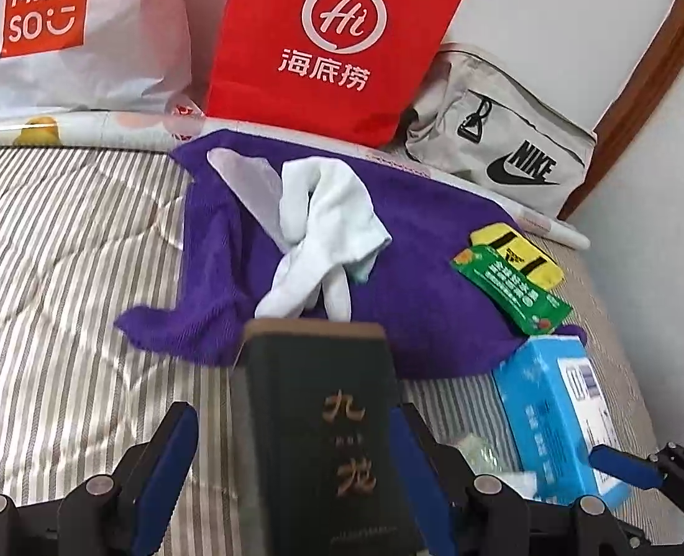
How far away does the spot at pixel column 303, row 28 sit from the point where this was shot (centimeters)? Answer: 32.2 cm
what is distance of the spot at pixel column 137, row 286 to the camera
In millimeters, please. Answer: 229 mm
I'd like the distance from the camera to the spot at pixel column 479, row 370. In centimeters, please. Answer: 29.6 cm
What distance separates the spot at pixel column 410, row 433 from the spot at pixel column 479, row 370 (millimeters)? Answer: 223 mm
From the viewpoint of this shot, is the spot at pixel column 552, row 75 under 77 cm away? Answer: Yes
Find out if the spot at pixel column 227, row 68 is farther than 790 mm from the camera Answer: No
